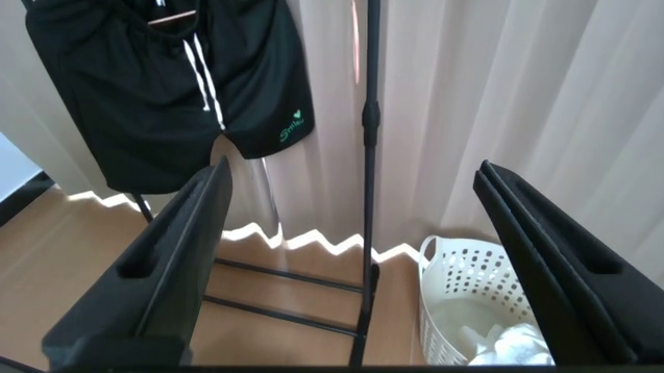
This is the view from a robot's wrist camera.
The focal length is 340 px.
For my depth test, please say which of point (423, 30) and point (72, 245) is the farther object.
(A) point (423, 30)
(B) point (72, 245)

(B)

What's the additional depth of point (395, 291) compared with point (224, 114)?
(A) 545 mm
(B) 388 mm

(A)

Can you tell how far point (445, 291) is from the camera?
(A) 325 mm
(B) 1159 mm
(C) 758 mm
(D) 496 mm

(B)

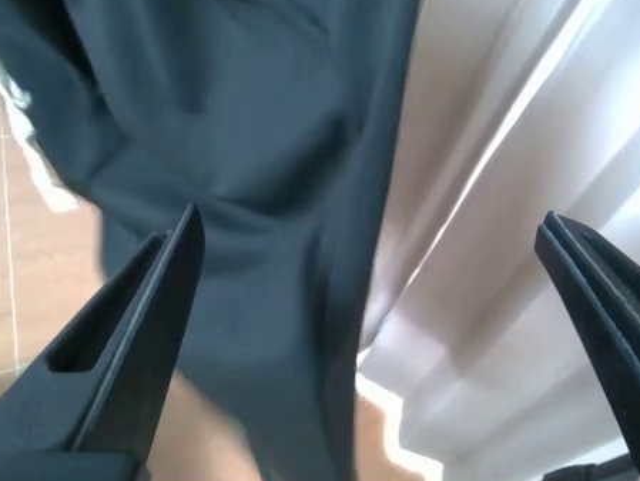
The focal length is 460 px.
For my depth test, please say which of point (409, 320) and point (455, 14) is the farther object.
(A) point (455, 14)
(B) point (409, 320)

(B)

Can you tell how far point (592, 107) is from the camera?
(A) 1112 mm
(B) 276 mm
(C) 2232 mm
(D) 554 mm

(D)

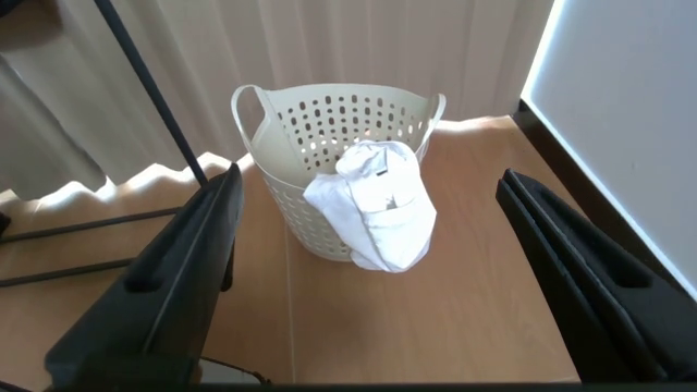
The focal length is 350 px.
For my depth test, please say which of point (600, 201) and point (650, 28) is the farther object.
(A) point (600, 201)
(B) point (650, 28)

(A)

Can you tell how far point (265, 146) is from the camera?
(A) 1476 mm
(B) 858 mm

(B)

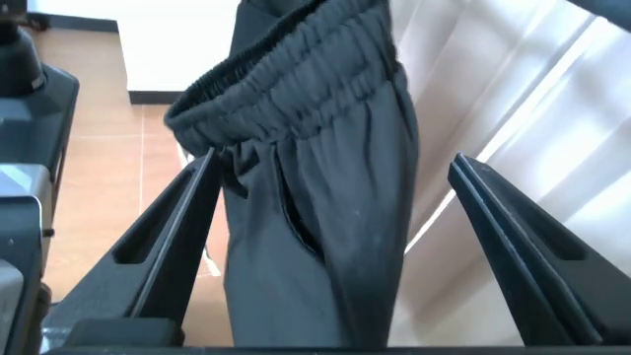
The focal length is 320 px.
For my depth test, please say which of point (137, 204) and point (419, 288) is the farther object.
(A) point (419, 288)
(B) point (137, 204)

(B)

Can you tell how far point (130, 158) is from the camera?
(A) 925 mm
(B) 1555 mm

(B)

